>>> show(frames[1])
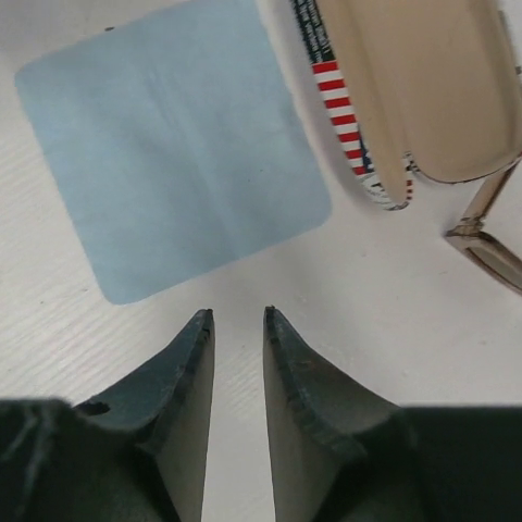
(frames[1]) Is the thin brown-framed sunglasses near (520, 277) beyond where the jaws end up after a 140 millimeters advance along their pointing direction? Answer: no
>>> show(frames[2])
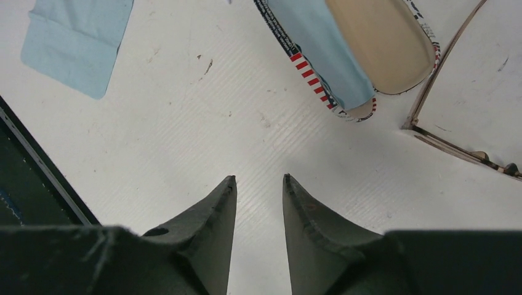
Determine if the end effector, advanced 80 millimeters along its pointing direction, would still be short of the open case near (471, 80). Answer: yes
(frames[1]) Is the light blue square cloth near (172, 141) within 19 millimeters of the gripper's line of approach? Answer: no
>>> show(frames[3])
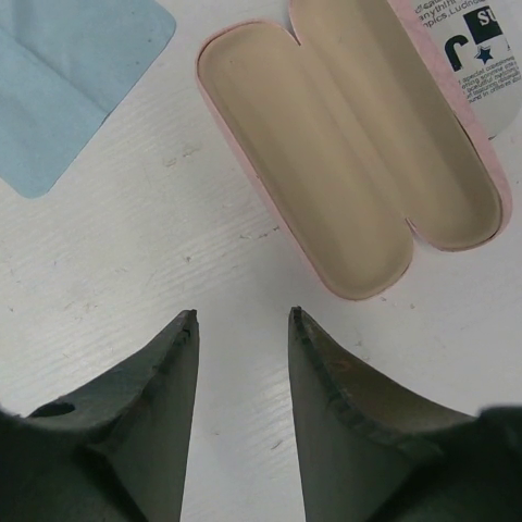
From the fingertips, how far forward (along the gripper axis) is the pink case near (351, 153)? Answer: around 134 millimeters
